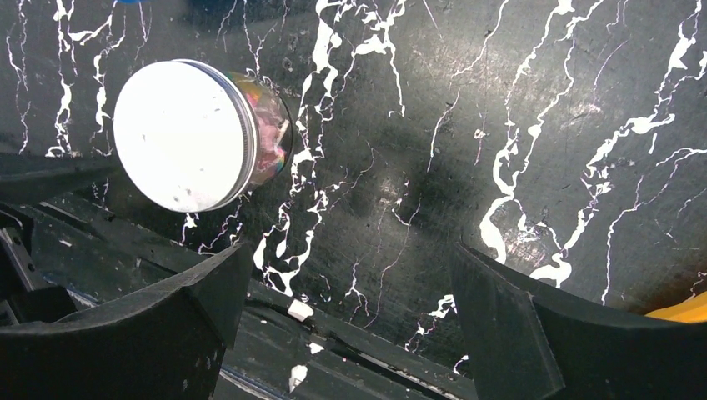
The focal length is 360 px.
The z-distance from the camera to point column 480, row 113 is 22.1 cm.
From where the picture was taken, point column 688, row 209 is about 20.8 cm away.
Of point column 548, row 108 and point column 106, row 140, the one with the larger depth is point column 106, row 140.
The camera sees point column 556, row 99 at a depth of 21.0 cm.
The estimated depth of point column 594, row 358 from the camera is 6.0 cm.
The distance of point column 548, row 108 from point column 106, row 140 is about 32.2 cm.
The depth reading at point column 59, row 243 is 32.9 cm.
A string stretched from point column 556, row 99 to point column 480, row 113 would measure 4.3 cm.
